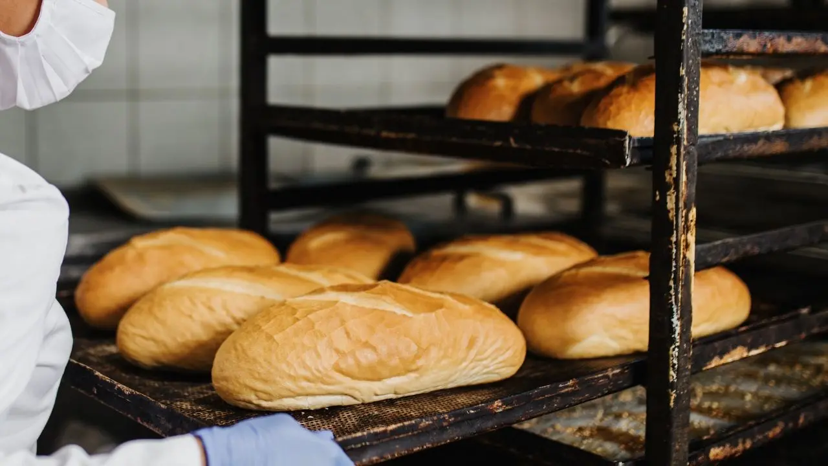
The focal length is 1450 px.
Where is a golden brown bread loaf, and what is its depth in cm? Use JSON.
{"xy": [364, 348], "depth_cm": 136.1}
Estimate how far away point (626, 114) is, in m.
1.508
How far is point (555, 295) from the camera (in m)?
1.537
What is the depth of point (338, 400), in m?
1.354
